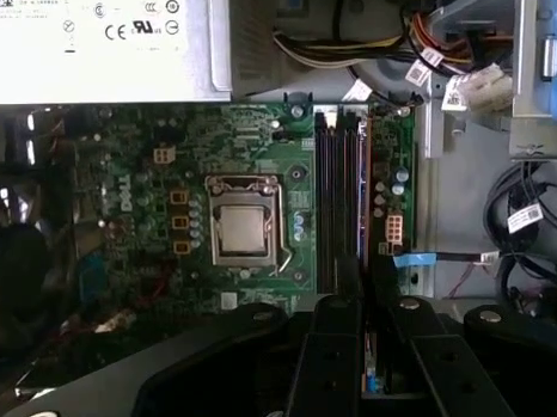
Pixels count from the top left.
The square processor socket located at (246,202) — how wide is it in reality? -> roughly 2.0 in
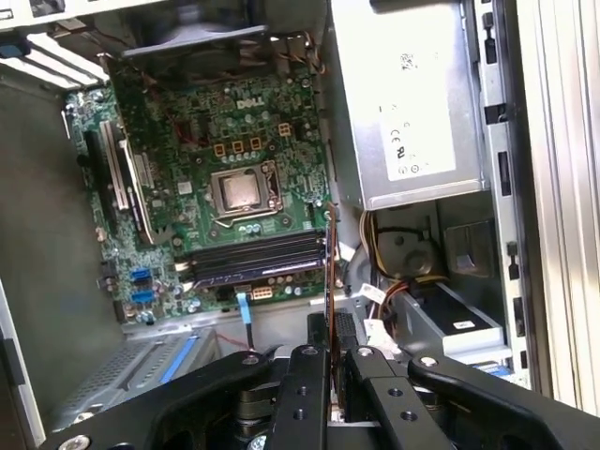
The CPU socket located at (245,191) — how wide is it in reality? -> roughly 1.9 in
